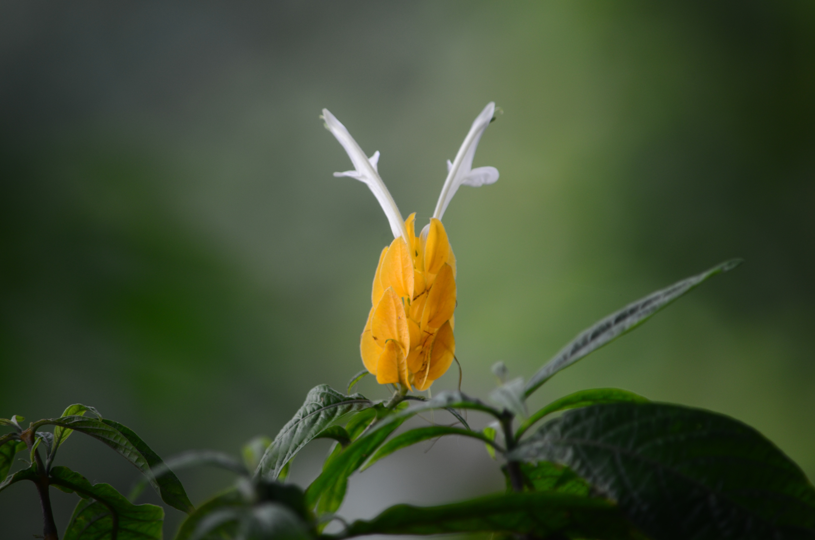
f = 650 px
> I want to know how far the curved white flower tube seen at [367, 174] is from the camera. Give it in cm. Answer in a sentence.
The distance between the lens and the curved white flower tube seen at [367, 174] is 20.8 centimeters.
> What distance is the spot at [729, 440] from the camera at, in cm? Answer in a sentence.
The range from the camera to the spot at [729, 440] is 12.7 centimeters.
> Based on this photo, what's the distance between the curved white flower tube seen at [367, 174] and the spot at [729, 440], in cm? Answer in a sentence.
From the curved white flower tube seen at [367, 174] to the spot at [729, 440] it is 12.8 centimeters.
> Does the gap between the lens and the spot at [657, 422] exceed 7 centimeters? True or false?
true
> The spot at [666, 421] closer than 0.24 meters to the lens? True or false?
true
